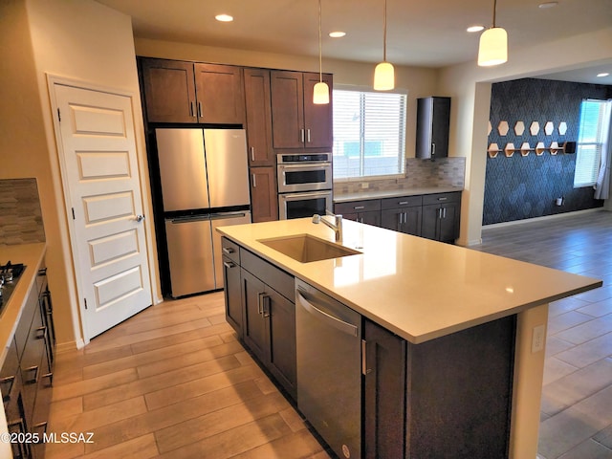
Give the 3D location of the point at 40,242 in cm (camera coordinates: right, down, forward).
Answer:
(-194, 9, 282)

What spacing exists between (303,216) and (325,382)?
9.88 ft

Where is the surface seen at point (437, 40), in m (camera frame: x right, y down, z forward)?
(1.49, -2.15, 4.38)

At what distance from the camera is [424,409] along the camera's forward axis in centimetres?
138

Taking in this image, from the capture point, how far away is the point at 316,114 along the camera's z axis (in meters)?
4.58

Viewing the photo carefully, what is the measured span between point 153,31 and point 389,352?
3801 mm

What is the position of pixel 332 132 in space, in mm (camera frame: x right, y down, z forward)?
(322, -1188, 4719)

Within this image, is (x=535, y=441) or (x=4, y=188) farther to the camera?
(x=4, y=188)

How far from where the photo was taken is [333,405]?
1755 millimetres

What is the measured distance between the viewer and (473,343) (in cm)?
147

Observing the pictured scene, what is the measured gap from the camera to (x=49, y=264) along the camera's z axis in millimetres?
2842

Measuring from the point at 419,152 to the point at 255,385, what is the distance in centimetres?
469

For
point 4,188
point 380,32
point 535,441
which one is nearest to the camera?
point 535,441

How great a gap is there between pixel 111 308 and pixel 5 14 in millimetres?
2252

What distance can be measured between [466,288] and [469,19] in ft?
10.4

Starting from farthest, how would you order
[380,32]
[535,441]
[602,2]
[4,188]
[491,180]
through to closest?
[491,180], [380,32], [602,2], [4,188], [535,441]

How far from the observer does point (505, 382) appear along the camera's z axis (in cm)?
160

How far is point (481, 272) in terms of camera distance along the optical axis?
1.82 m

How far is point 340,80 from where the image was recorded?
532 cm

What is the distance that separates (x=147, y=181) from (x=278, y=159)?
1.44 metres

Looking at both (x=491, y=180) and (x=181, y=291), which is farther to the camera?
(x=491, y=180)

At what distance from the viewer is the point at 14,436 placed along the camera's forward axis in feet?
4.42

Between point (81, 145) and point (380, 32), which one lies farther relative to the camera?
point (380, 32)
